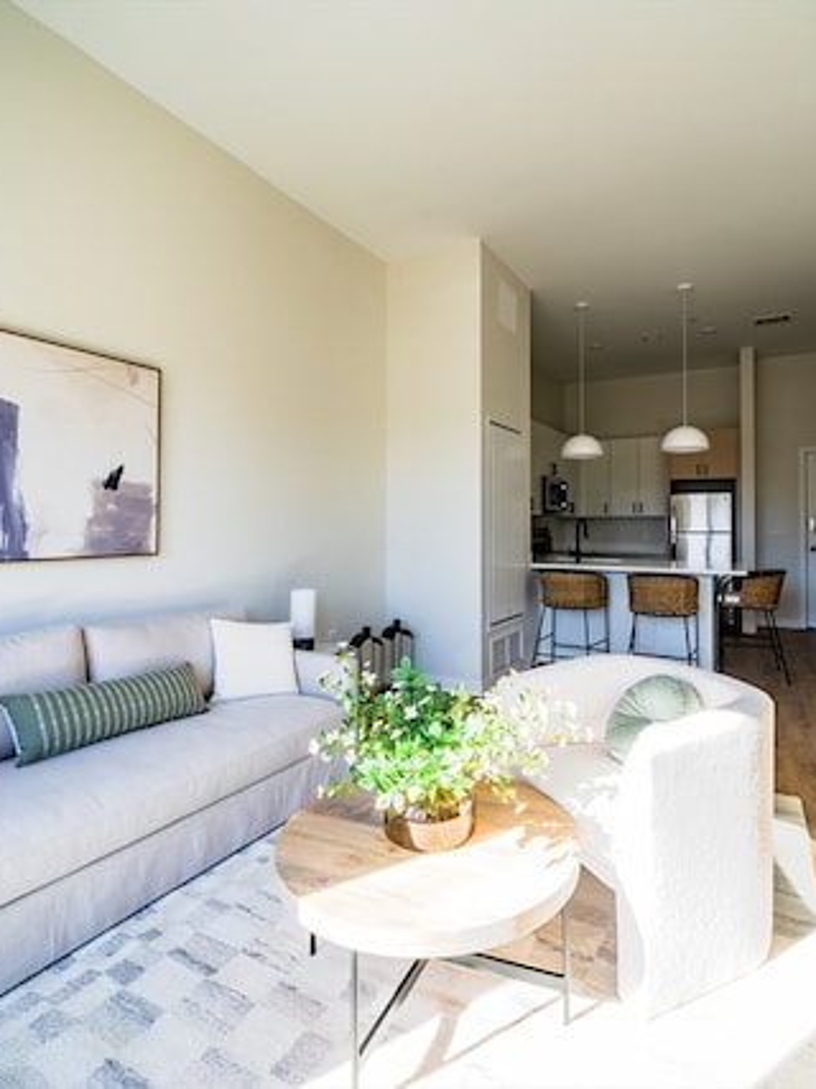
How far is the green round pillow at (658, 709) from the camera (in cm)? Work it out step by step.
Edges: (606, 750), (697, 689)
Physical size: about 37.9 cm
Size in the image = sqrt((697 - 606)^2 + (750 - 689)^2) = 110 px
Focal length: about 630 px
Depth = focal length * physical size / size in the image = 630 * 37.9 / 110 = 217.1 cm
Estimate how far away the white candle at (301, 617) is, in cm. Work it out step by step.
Edges: (303, 587), (303, 640)
Physical size: about 29.2 cm
Size in the image = 640 - 587 = 53 px
Depth = focal length * physical size / size in the image = 630 * 29.2 / 53 = 347.1 cm
